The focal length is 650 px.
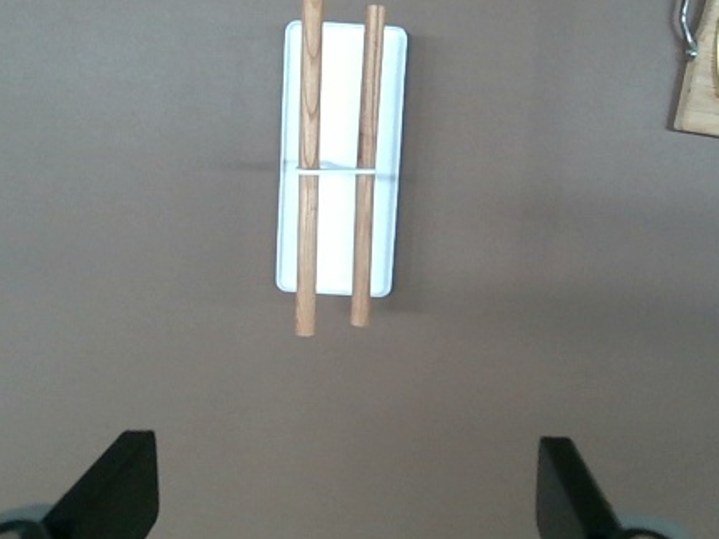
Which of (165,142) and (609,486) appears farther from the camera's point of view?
(609,486)

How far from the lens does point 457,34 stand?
0.557 metres

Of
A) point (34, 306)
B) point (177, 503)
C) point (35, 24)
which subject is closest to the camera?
point (35, 24)

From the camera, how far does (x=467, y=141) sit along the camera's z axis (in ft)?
1.892

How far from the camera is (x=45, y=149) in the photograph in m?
0.589

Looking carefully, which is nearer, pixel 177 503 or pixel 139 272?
pixel 139 272

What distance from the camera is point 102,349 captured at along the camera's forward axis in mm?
628

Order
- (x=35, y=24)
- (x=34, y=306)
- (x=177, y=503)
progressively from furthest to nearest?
(x=177, y=503) > (x=34, y=306) > (x=35, y=24)

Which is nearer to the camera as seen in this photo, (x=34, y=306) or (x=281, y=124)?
(x=281, y=124)

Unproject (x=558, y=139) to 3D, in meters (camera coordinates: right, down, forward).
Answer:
(0.181, -0.118, 0.574)

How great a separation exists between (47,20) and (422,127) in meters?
0.343

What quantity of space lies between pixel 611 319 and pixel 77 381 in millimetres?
513

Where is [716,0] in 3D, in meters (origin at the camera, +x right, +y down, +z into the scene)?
(0.311, -0.233, 0.532)

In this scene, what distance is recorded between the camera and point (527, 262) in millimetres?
599

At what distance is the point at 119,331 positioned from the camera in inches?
24.55

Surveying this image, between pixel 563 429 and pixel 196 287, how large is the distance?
1.242 ft

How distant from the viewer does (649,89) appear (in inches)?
22.12

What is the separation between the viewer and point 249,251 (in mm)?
604

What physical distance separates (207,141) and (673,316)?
465 mm

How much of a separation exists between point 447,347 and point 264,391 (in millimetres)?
181

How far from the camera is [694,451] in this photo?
63.4cm

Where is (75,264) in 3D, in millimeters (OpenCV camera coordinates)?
(-263, -5, 611)

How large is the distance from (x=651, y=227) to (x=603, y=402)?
176 mm
